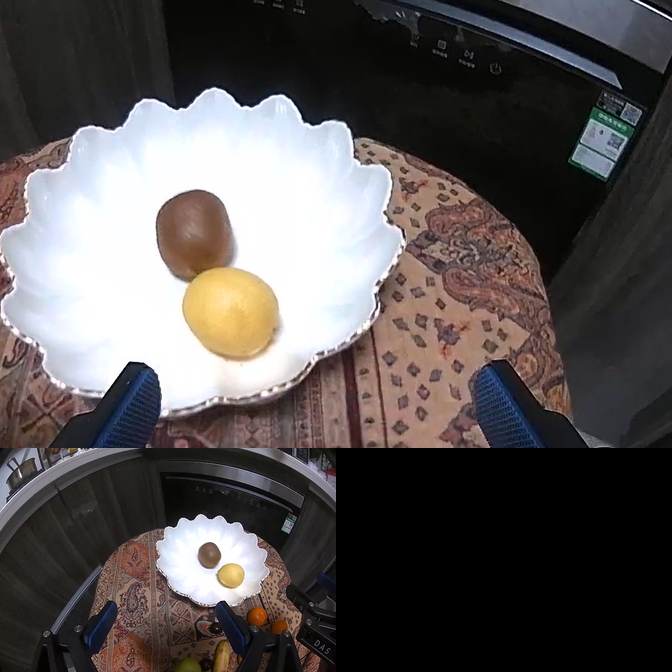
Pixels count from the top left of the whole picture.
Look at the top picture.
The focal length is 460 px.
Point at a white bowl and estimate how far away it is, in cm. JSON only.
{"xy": [64, 248], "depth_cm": 31.8}
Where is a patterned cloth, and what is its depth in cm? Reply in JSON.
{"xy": [458, 322], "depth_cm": 32.7}
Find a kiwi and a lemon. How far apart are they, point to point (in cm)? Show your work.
Kiwi: at (192, 234), depth ≈ 31.3 cm
Lemon: at (231, 312), depth ≈ 26.7 cm
Gap in the image plane ≈ 5.9 cm
Depth gap = 31.3 − 26.7 = 4.6 cm
Total distance = √(gap in the image plane² + depth gap²) = √(5.9² + 4.6²) = 7.5 cm
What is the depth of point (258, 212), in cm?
37.9
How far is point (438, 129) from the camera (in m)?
0.465
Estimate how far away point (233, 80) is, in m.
0.586
